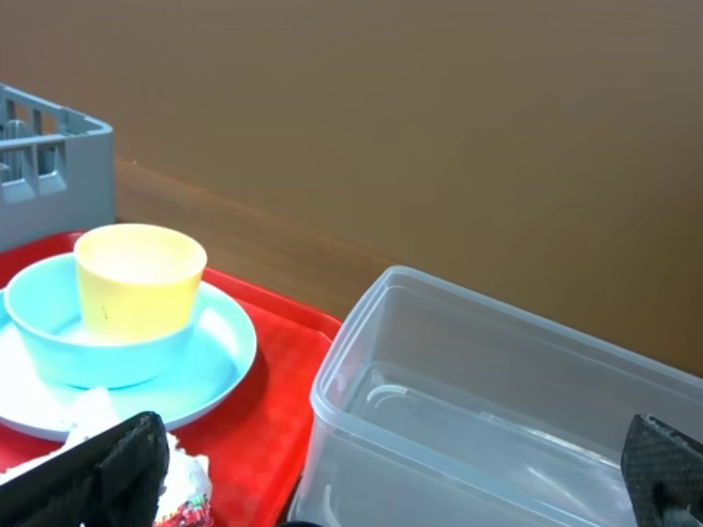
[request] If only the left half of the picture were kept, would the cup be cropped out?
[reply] No.
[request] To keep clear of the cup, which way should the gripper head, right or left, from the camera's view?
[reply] Right.
